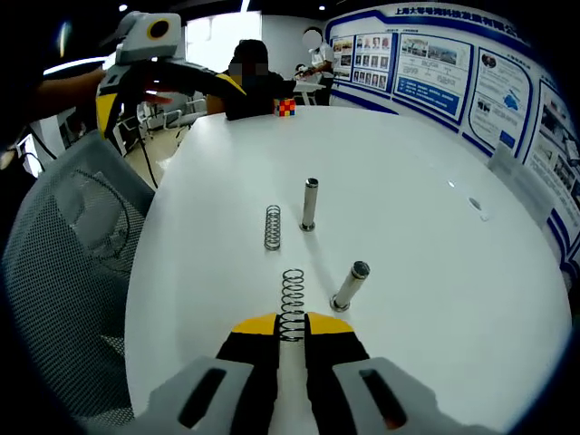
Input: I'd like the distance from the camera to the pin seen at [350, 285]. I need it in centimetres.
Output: That's 11.5 cm.
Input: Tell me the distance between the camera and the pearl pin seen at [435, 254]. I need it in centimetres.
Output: This photo doesn't show any pearl pin.
